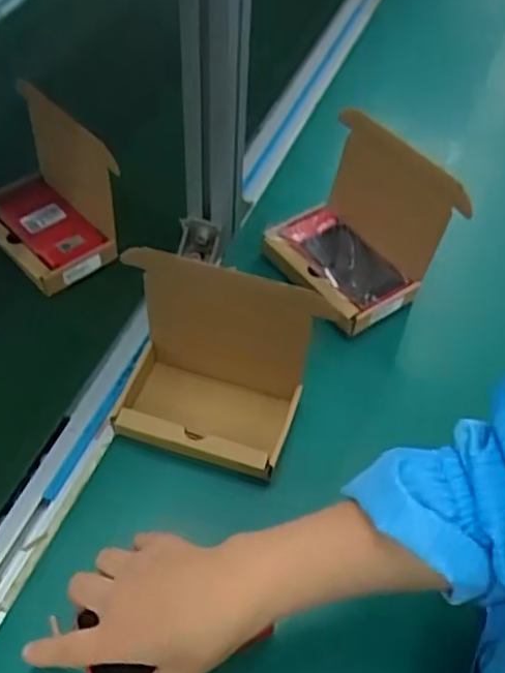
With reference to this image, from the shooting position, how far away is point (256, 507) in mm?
532

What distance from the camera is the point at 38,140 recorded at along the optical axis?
66.7 centimetres

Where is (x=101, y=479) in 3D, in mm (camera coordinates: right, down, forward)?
(-117, 111, 539)

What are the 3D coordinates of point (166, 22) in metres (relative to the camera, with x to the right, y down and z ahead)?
(-0.063, -0.230, 0.510)

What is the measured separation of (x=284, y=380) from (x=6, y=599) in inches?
10.29

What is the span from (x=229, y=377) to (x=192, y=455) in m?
0.08

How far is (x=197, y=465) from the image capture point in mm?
545

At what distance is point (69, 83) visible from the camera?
65.3 cm

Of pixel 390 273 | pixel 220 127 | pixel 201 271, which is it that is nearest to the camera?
pixel 201 271

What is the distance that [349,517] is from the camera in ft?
1.21

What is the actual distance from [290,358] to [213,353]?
6.5 centimetres

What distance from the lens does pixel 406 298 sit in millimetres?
649

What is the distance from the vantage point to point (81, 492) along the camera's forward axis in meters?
0.53

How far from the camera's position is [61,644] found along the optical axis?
0.41m

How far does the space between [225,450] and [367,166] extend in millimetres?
273

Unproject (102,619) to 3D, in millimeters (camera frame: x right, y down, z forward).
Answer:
(-88, 166, 404)

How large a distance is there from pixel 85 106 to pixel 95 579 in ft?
1.47

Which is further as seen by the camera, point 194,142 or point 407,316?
point 407,316

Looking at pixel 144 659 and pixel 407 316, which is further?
pixel 407 316

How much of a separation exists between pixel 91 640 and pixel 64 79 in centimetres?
49.5

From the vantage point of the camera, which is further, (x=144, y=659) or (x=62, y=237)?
(x=62, y=237)

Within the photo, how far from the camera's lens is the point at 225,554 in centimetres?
38.3

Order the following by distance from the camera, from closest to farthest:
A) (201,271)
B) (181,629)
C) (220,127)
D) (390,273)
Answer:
(181,629) → (201,271) → (220,127) → (390,273)
